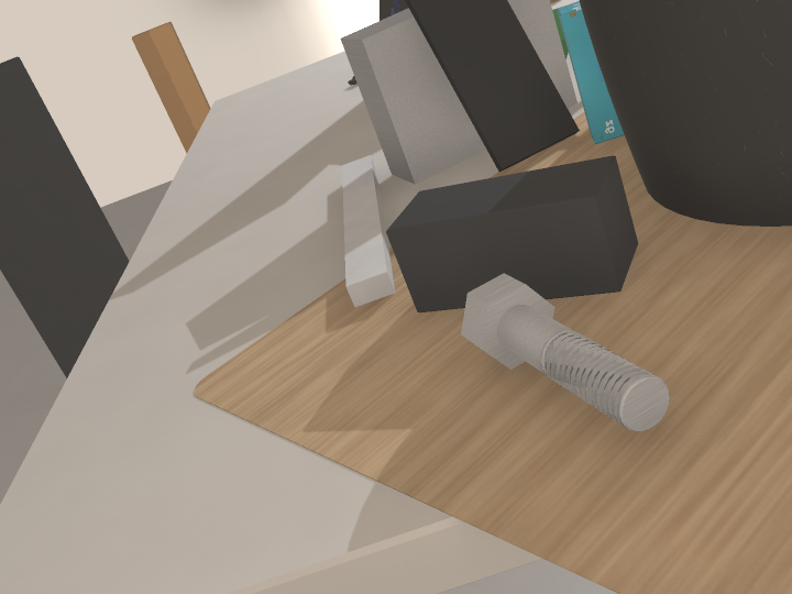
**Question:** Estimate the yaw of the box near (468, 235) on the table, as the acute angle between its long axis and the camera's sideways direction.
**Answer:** 24 degrees

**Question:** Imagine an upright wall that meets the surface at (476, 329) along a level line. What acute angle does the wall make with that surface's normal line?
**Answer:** 60 degrees

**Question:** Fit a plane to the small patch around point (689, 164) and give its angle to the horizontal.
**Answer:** 84 degrees

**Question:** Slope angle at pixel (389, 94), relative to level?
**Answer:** 90 degrees

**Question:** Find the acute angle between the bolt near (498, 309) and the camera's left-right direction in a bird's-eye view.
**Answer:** 66 degrees

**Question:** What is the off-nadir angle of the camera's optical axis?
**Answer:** 66 degrees

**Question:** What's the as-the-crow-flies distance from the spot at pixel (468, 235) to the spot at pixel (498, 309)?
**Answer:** 59 millimetres

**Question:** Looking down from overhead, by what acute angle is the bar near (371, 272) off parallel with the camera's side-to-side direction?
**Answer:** 86 degrees

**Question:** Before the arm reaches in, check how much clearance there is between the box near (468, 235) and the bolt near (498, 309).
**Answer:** 21 millimetres

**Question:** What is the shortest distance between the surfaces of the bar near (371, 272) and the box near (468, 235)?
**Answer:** 24 millimetres

